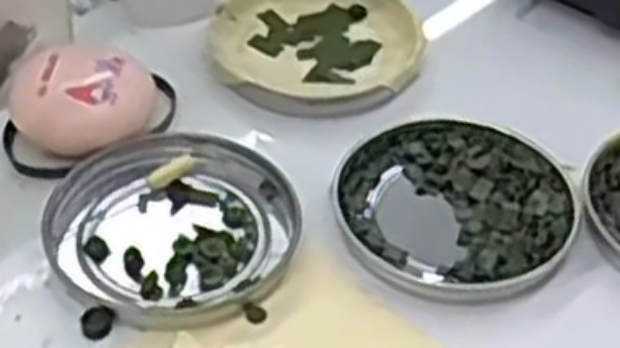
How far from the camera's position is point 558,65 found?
0.484 meters

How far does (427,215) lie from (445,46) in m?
0.117

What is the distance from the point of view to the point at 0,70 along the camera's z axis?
0.423 meters

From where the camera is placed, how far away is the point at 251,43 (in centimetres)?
46.3

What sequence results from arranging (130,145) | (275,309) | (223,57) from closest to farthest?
(275,309), (130,145), (223,57)

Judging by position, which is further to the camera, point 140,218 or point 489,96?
point 489,96

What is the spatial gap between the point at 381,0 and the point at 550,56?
0.244 ft

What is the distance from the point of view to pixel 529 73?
0.486 metres

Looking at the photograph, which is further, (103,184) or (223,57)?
(223,57)

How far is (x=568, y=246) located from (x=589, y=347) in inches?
1.43

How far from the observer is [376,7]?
474 mm

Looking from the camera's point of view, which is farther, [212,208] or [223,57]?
[223,57]

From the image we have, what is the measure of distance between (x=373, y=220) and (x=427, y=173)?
3.0 cm

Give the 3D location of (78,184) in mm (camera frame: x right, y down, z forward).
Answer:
(-77, 4, 393)

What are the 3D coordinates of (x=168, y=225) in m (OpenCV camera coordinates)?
(-0.046, 0.017, 0.386)

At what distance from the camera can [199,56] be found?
1.463 ft

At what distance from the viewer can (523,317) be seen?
0.359 meters

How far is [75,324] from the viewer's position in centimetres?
35.3

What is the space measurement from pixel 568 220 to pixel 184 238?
0.125m

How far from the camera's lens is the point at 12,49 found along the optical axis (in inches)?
16.56

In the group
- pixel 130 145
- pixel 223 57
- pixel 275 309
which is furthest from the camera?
pixel 223 57

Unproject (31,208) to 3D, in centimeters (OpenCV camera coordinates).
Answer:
(-9.1, 1.1, 38.6)

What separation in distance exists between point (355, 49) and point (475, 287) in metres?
0.133
